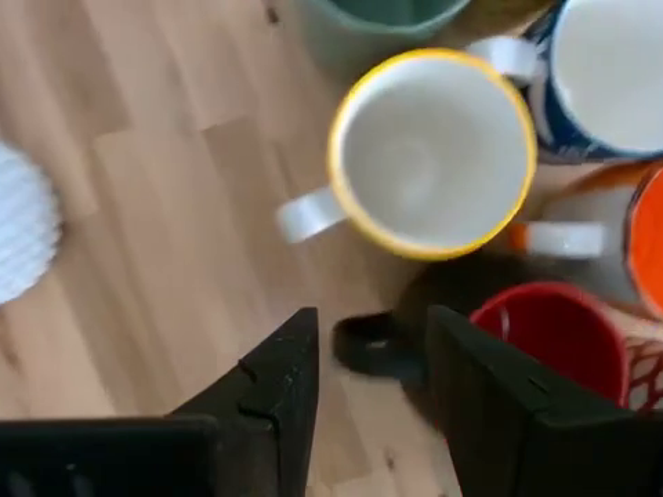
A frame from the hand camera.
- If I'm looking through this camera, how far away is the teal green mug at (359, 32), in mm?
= 188
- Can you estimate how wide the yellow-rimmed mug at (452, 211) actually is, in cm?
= 8.1
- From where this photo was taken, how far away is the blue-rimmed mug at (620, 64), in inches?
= 7.3
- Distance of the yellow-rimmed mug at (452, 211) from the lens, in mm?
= 203
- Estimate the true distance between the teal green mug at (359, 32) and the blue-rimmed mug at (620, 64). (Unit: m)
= 0.110
